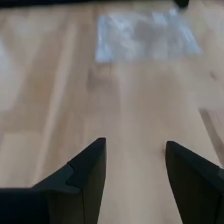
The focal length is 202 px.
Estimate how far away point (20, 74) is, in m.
0.29
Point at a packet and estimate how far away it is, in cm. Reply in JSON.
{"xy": [145, 30], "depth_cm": 35.4}
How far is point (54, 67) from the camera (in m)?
0.30
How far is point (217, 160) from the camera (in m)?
0.19
